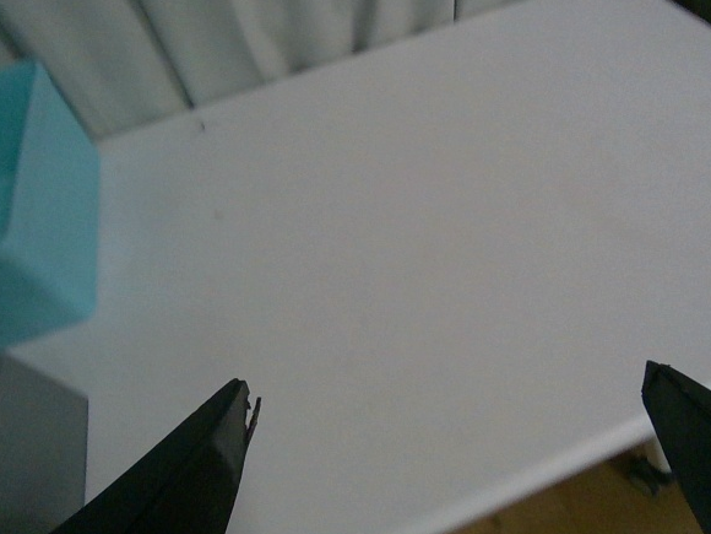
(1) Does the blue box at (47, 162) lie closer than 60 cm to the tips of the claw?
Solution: yes
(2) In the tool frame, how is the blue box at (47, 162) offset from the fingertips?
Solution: 26.8 cm left, 4.2 cm down and 28.5 cm forward
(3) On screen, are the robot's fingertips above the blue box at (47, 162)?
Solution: no
